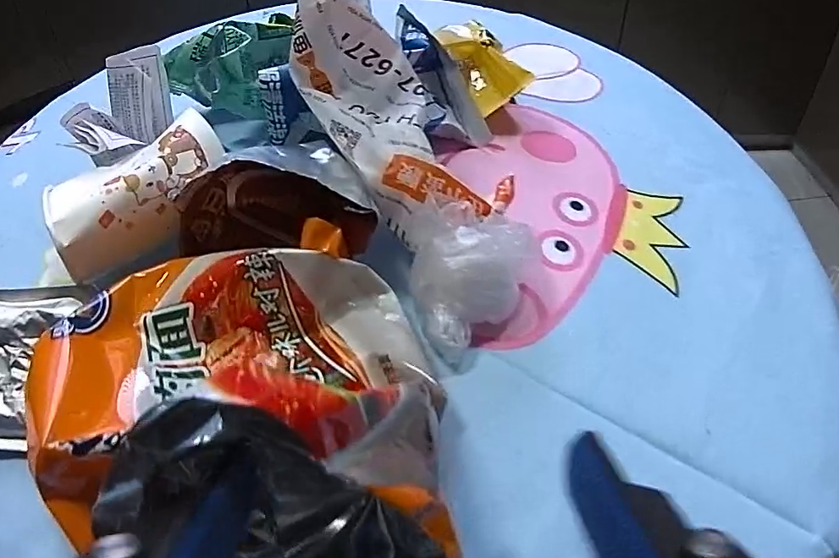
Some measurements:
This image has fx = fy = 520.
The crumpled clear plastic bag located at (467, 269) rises 4 centimeters from the table.
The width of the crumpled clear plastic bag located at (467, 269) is 4 centimeters.
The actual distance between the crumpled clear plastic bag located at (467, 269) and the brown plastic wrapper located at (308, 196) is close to 6 centimeters.
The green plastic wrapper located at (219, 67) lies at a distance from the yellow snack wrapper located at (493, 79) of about 14 centimeters.
